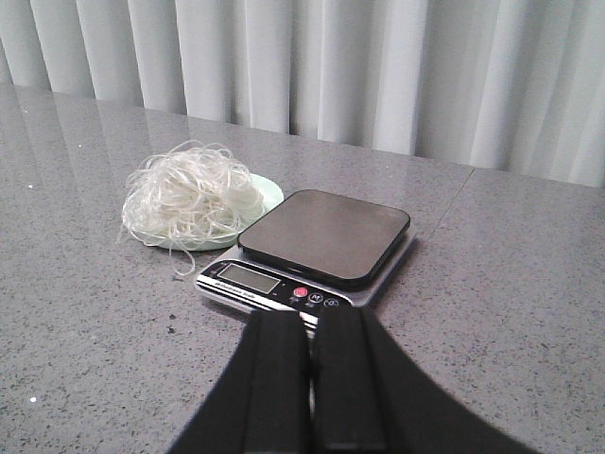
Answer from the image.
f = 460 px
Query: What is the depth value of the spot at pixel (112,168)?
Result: approximately 697 mm
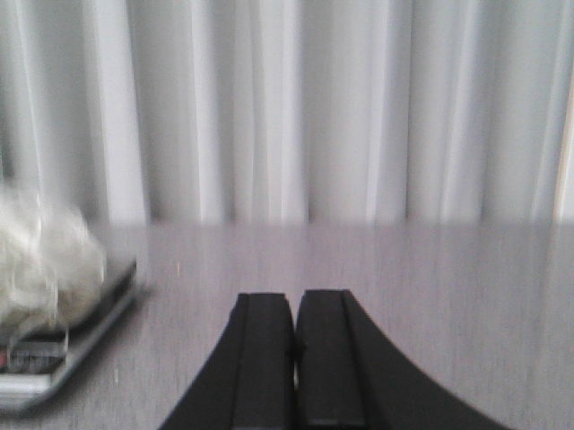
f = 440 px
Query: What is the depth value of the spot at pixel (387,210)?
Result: approximately 745 mm
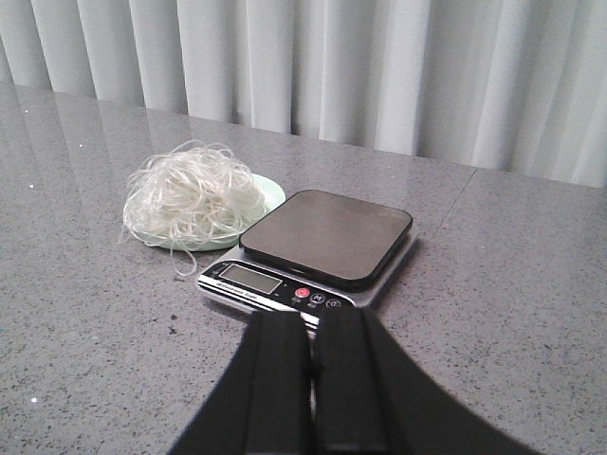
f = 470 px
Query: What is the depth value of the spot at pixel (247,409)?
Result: approximately 74 mm
